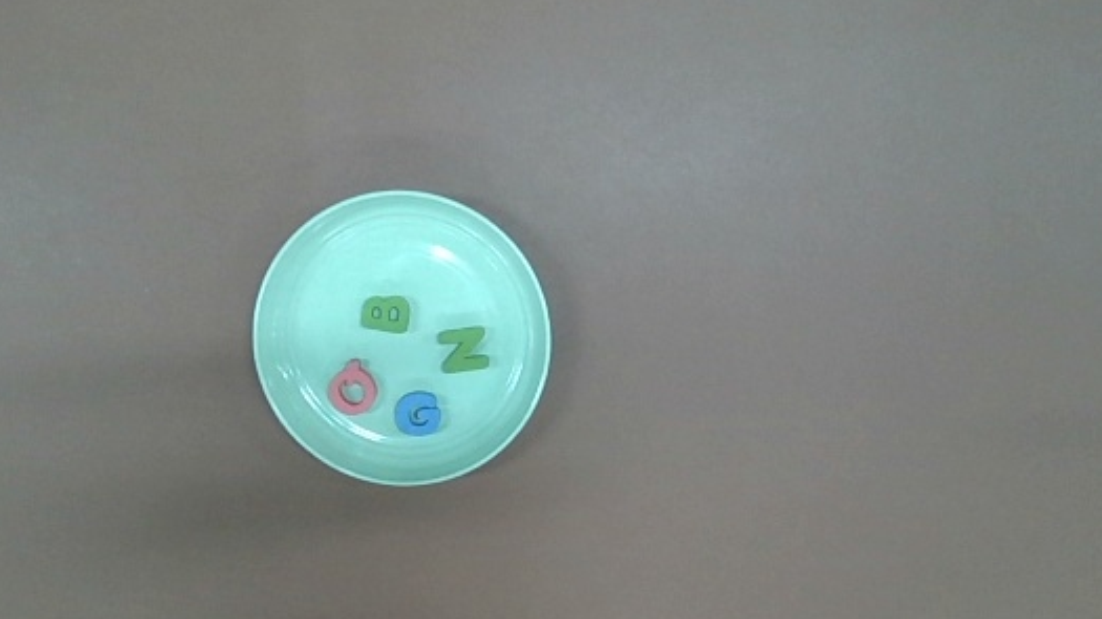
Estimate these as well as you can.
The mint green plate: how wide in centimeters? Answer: 19.6 centimeters
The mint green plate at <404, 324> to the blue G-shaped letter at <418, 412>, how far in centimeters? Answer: 6.2 centimeters
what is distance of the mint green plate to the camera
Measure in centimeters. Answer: 56.1 centimeters
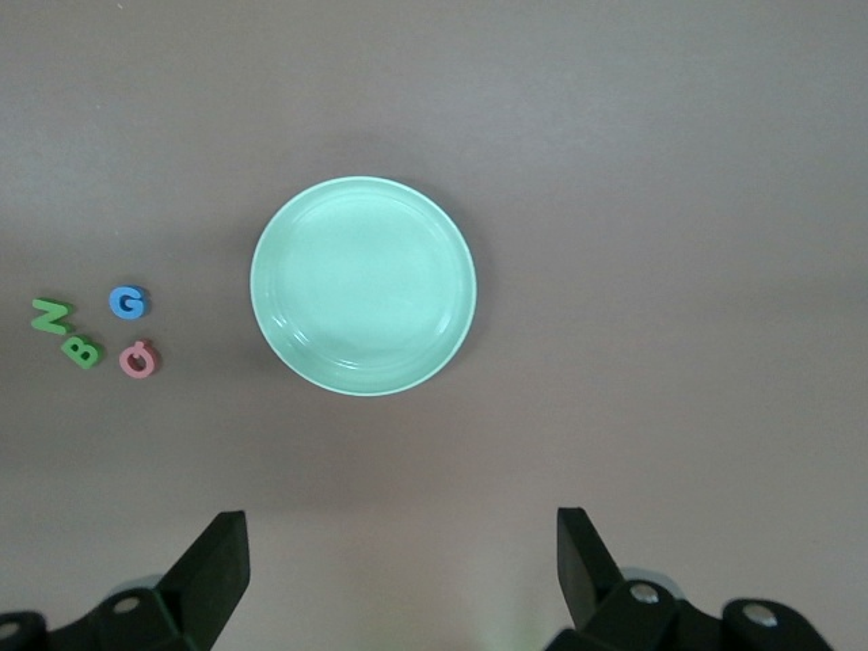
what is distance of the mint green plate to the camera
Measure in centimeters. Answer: 48.3 centimeters
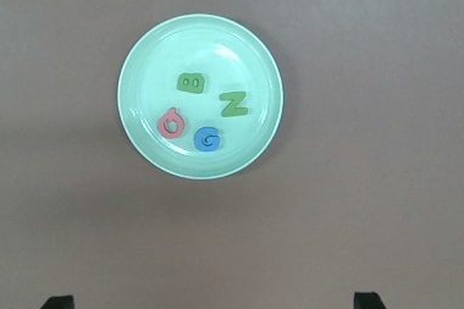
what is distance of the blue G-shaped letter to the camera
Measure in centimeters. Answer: 59.1 centimeters
